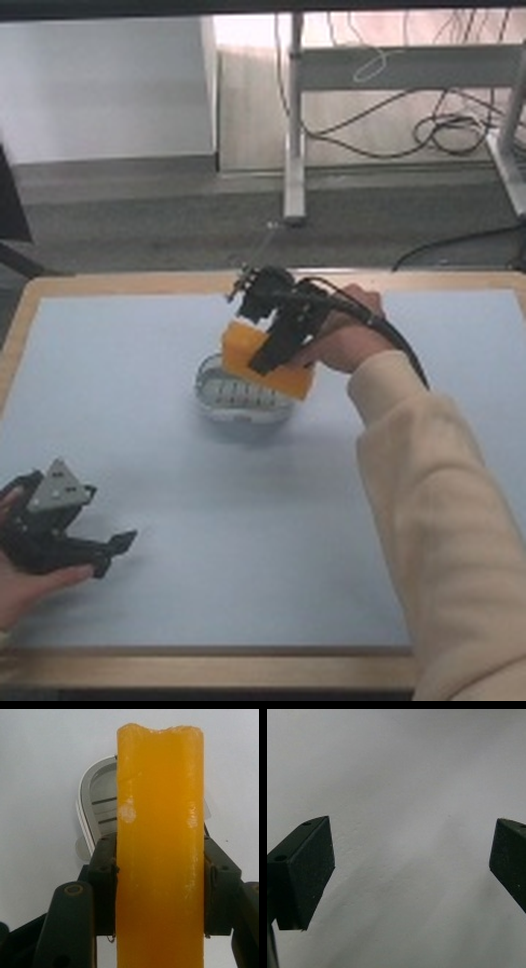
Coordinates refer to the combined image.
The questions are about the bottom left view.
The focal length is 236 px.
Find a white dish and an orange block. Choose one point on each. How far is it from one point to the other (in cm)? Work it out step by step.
White dish: pixel (97, 808), depth ≈ 18.0 cm
Orange block: pixel (160, 843), depth ≈ 8.1 cm
Offset across the image ≈ 4.4 cm
Depth offset = 18.0 - 8.1 = 9.9 cm
Distance = sqrt(offset across the image^2 + depth offset^2) = sqrt(4.4^2 + 9.9^2) = 10.8 cm
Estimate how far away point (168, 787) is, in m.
0.082
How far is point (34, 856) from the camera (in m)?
0.217
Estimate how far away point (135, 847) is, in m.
0.081
